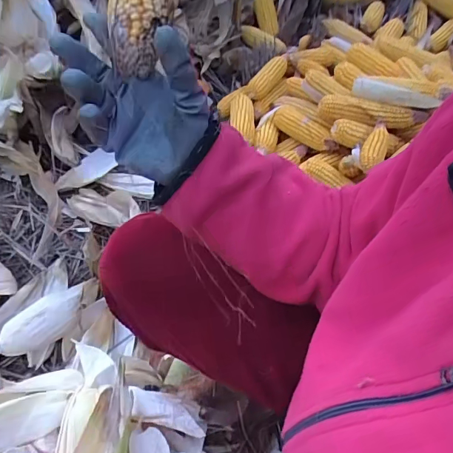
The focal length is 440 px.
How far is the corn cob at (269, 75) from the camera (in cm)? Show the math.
Endpoints: (249, 96), (287, 58)
Physical size ≈ 12.9 cm
Size in the image = √((287 - 249)² + (96 - 58)²) = 54 px
Distance from the camera = focal length · physical size / size in the image = 440 · 12.9 / 54 = 105.1 cm
